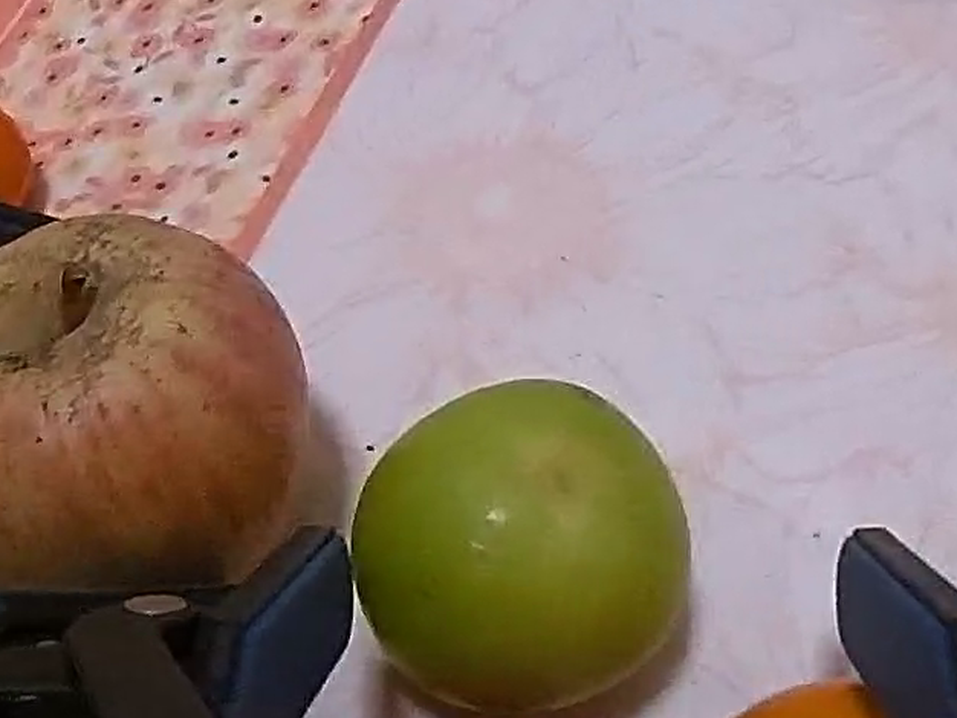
(1) would the green apple at (x=522, y=529) be more than 0.9 inches across
Solution: Yes.
